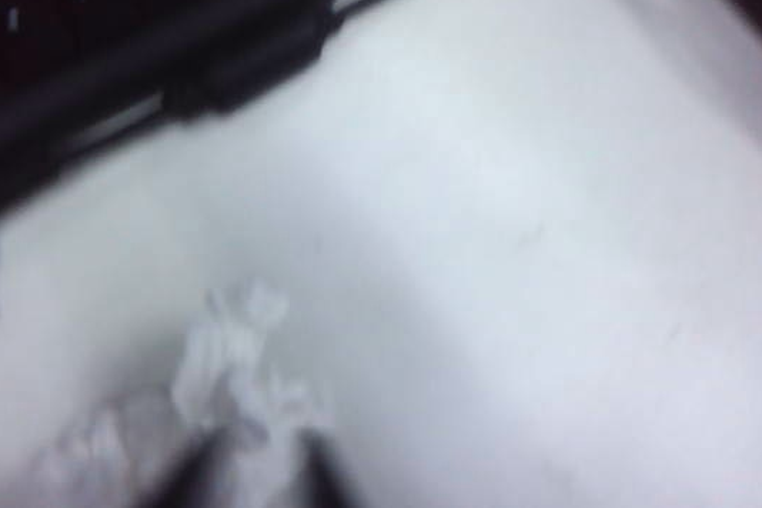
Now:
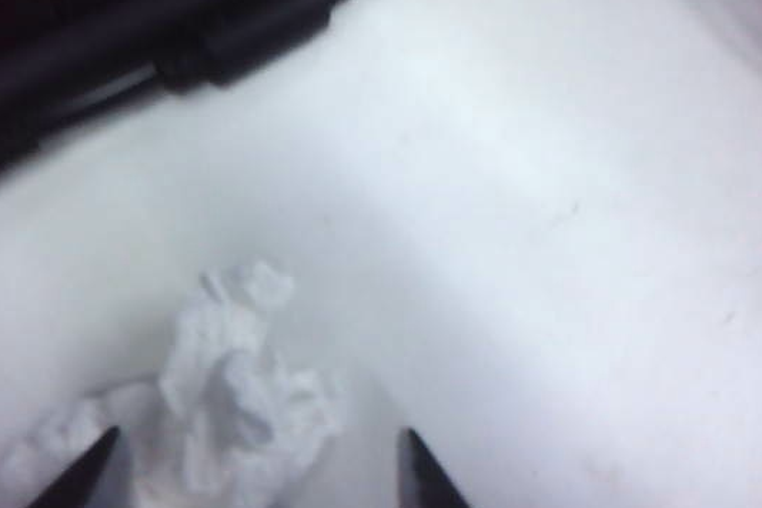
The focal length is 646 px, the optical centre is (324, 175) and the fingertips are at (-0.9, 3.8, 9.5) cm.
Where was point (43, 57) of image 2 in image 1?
[62, 90]
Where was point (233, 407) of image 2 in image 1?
[235, 415]
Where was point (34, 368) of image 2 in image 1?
[58, 379]
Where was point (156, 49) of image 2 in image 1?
[163, 81]
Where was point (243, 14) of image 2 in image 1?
[242, 49]
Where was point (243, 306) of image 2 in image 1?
[243, 323]
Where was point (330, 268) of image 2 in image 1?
[321, 287]
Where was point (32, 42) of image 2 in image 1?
[51, 75]
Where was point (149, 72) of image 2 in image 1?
[157, 103]
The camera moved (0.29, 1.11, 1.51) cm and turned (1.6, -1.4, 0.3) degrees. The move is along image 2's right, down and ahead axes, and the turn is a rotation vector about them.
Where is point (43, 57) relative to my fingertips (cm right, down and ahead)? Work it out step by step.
Match in image 1: (62, 90)
Lens distortion: small
With the camera's turn undone = (62, 90) rotated by (-1.6, 1.4, -0.3) degrees = (81, 110)
Parallax in y = 110 − 57 = 53 px
Pixels from centre = 110 − 175 = -65 px
Depth = (focal length × move down − pixels from centre × move ahead) ÷ parallax = (646 × 1.11 − (-65) × 1.51) ÷ 53 = (717.06 − (-98.15)) ÷ 53 = 815.21 ÷ 53 = 15.4 cm
Right of the camera = (x − centre x) × depth ÷ focal length = (43 − 324) × 15.4 ÷ 646 = -6.7 cm
Down from the camera = (y − centre y) × depth ÷ focal length = (57 − 175) × 15.4 ÷ 646 = -2.8 cm
From the fingertips = (right, down, depth) − fingertips = (-6.7, -2.8, 15.4) − (-0.9, 3.8, 9.5) = (-5.8, -6.6, 5.9) cm
Between the fingers? no
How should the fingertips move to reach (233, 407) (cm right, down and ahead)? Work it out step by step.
Match in image 1: (235, 415)
Lens distortion: small
With the camera's turn undone = (235, 415) rotated by (-1.6, 1.4, -0.3) degrees = (251, 435)
Parallax in y = 435 − 407 = 28 px
Pixels from centre = 435 − 175 = 260 px
Depth = (focal length × move down − pixels from centre × move ahead) ÷ parallax = (646 × 1.11 − 260 × 1.51) ÷ 28 = (717.06 − 392.6) ÷ 28 = 324.46 ÷ 28 = 11.6 cm
Right of the camera = (x − centre x) × depth ÷ focal length = (233 − 324) × 11.6 ÷ 646 = -1.6 cm
Down from the camera = (y − centre y) × depth ÷ focal length = (407 − 175) × 11.6 ÷ 646 = 4.2 cm
From the fingertips = (right, down, depth) − fingertips = (-1.6, 4.2, 11.6) − (-0.9, 3.8, 9.5) = (-0.7, 0.4, 2.1) cm
Between the fingers? no
